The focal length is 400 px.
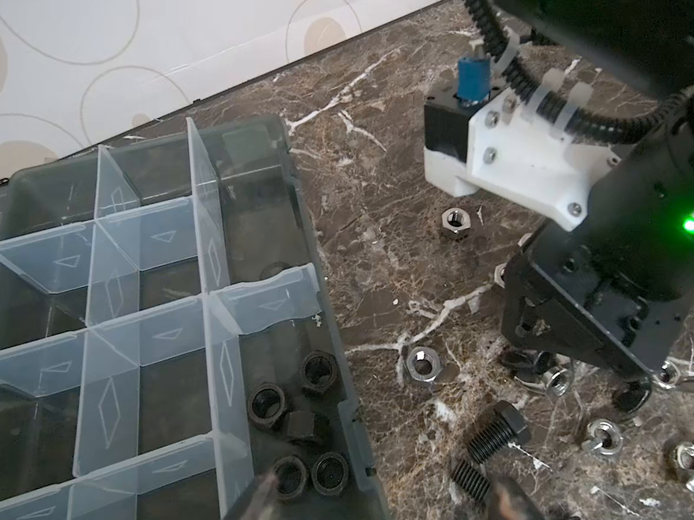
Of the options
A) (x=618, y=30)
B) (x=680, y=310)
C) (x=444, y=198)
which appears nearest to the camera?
(x=618, y=30)

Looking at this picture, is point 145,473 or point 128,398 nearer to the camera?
point 145,473

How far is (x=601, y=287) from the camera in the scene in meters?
0.153

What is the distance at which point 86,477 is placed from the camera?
184mm

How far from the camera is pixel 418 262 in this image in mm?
296

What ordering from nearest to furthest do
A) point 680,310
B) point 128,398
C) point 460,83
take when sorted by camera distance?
point 680,310, point 460,83, point 128,398

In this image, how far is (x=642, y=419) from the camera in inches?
8.71

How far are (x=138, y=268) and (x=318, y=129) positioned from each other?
0.194 metres

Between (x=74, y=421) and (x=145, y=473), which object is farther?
(x=74, y=421)

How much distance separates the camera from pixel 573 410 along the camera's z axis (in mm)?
228

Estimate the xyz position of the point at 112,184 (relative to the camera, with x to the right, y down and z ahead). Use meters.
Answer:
(-0.167, -0.051, 0.305)

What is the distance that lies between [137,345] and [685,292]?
10.97 inches

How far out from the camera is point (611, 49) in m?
0.103

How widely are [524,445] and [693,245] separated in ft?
0.471

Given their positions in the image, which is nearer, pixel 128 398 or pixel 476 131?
pixel 476 131

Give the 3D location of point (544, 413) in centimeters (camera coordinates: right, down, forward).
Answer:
(12.1, 8.8, 23.0)

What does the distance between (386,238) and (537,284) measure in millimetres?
163

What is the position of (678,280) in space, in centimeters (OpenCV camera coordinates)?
(12.3, 0.7, 13.7)

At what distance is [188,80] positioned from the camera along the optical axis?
0.445 meters

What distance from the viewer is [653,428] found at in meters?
0.218

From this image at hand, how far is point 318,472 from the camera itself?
214 millimetres

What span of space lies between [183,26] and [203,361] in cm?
32.1

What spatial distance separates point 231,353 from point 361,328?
8.4 centimetres
